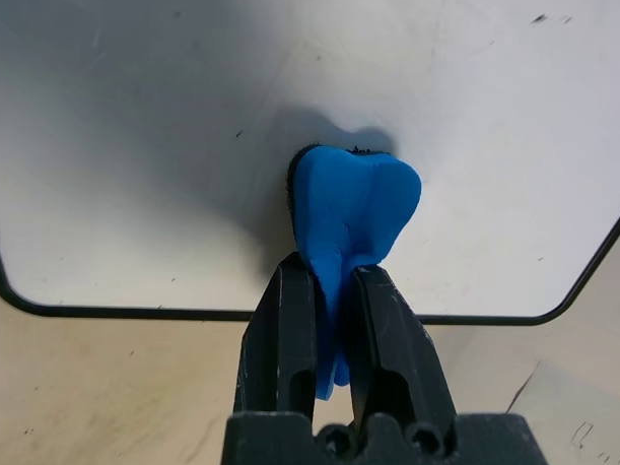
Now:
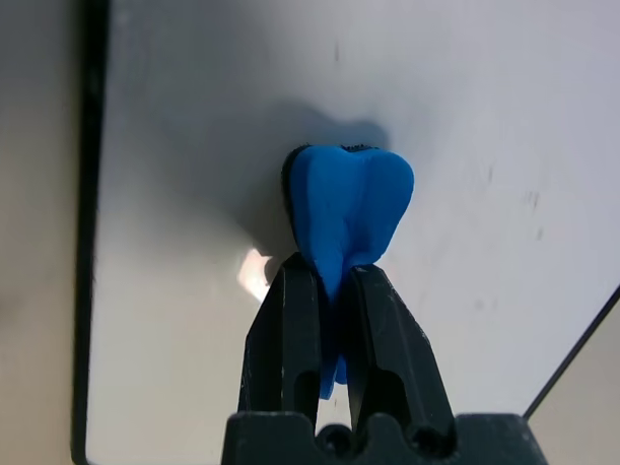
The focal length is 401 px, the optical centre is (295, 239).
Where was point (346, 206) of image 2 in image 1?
moved
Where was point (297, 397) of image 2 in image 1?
on the gripper
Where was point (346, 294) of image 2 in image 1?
on the gripper
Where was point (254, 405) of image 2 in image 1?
on the gripper
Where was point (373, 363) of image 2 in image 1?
on the gripper
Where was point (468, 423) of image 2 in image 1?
on the gripper
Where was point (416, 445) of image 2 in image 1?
on the gripper
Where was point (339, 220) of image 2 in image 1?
moved
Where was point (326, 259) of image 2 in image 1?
moved
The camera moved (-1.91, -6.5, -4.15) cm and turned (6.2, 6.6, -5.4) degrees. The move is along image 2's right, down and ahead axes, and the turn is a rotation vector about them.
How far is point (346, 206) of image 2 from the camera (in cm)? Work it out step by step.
Same point in image 1: it moved, so can't triangulate
Estimated depth ~ 10.9 cm
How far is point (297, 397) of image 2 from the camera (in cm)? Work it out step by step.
Same point in image 1: it moves with the camera, so can't triangulate
Estimated depth ~ 7.6 cm
